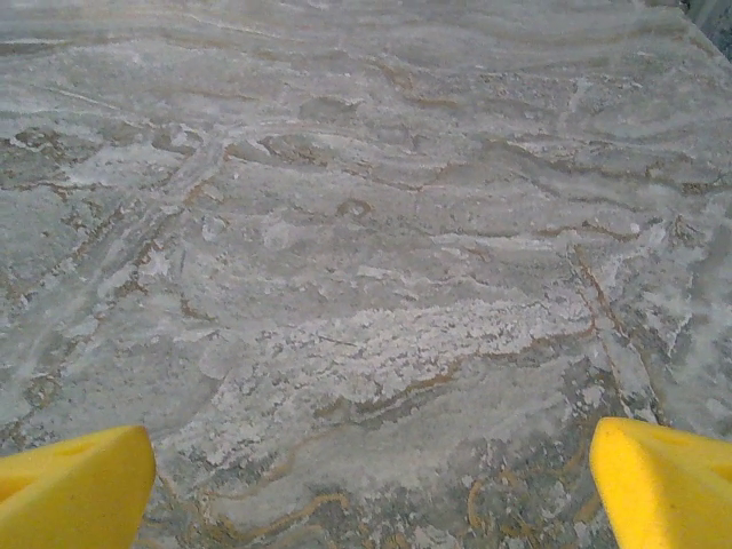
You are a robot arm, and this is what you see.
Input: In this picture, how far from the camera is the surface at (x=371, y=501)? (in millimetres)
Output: roughly 133 mm
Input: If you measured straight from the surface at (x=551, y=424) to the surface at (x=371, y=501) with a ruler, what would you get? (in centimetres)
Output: roughly 6.4 cm
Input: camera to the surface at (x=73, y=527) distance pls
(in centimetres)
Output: roughly 7.1 cm
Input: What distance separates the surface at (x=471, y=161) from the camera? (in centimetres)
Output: roughly 22.1 cm
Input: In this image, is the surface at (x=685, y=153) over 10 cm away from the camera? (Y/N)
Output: Y
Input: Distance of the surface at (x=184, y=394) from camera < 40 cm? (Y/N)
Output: Y
